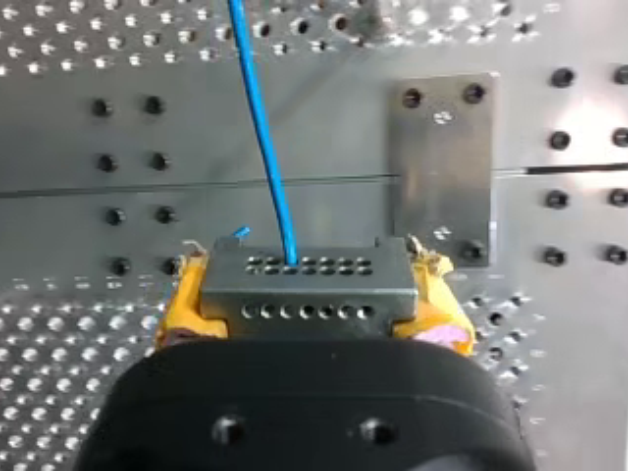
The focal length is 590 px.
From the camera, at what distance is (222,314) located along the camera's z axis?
0.119 meters

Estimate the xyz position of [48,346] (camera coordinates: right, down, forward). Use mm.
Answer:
(-165, 69, 367)

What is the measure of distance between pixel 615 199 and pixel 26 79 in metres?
0.325

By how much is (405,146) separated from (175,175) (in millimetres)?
129

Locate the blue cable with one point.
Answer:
(260, 128)

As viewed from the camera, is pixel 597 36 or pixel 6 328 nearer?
pixel 597 36

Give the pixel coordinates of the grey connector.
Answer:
[305,281]

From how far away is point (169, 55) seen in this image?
1.072ft

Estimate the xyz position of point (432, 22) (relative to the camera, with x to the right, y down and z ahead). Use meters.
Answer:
(0.061, -0.109, 0.307)

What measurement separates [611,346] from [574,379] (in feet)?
0.088

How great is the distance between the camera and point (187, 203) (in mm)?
337

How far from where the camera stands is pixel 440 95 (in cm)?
30.7

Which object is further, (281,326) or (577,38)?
(577,38)

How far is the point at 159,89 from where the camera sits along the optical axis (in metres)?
0.328

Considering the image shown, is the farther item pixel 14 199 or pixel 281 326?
pixel 14 199

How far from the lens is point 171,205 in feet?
1.110

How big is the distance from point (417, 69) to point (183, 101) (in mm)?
127

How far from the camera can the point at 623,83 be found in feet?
0.968

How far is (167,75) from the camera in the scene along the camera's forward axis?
326mm
